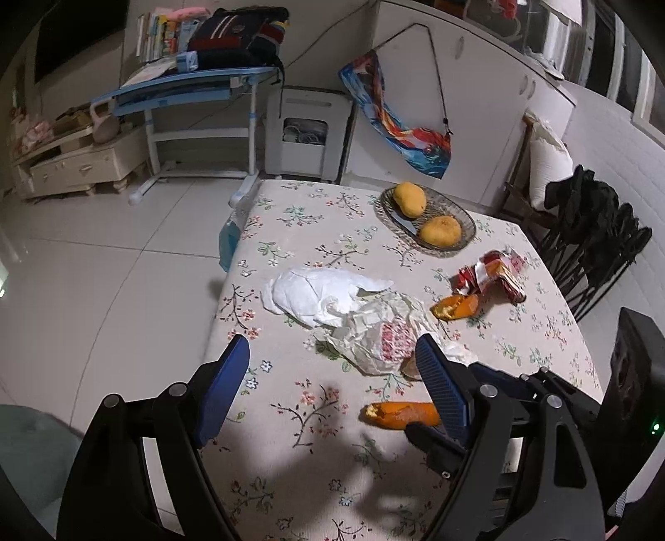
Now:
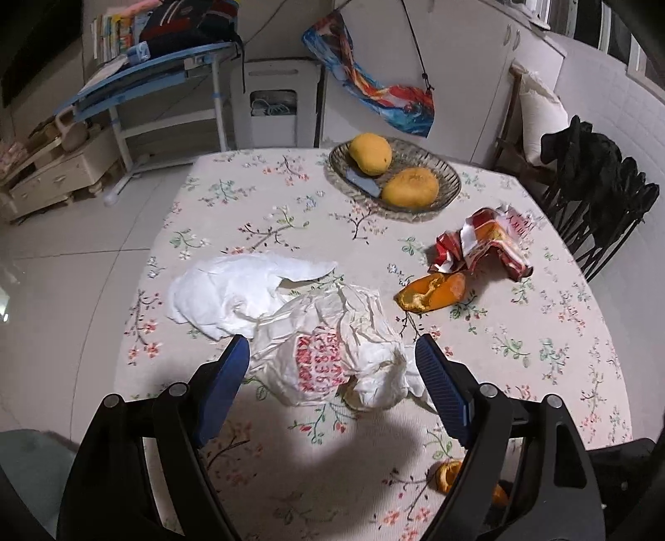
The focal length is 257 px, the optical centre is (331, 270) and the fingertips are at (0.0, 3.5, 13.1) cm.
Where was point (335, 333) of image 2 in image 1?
[406, 322]
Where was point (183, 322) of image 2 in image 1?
[280, 313]
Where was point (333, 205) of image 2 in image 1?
[384, 238]
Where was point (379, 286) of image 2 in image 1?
[422, 299]
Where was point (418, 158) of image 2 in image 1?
[443, 205]
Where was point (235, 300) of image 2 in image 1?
[329, 299]
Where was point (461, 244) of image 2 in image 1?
[475, 275]
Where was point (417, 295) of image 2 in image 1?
[446, 308]
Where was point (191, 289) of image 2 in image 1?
[291, 288]
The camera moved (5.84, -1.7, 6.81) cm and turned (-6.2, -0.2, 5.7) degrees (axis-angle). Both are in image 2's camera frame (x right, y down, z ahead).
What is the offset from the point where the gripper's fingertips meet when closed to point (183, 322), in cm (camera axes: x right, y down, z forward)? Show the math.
Match in image 1: (280, 313)
Lens distortion: too large to triangulate
Depth ~ 14.9 cm
Right of the camera ~ -9.9 cm
Down from the camera ~ 3.4 cm
From the fingertips = (right, down, depth) - fingertips = (-9.9, 3.4, 14.9) - (0.0, 3.5, 13.1) = (-9.9, -0.1, 1.8) cm
Between the fingers? no
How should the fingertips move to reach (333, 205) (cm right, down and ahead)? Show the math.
Match in image 1: (384, 238)
Lens distortion: small
Without the rotation = (384, 238) rotated by (6.2, 0.2, -5.7) degrees = (381, 204)
Parallax in x = 381 - 333 = 48 px
Pixels from centre = 381 - 331 = 50 px
Depth = (focal length * move right - pixels from centre * move ahead) / parallax = (257 * 5.84 - 50 * 6.81) / 48 = (1500.88 - 340.5) / 48 = 1160.38 / 48 = 24.2 cm
Right of the camera ~ 0.2 cm
Down from the camera ~ -6.3 cm
From the fingertips = (right, down, depth) - fingertips = (0.2, -6.3, 24.2) - (0.0, 3.5, 13.1) = (0.2, -9.8, 11.1) cm
Between the fingers? no
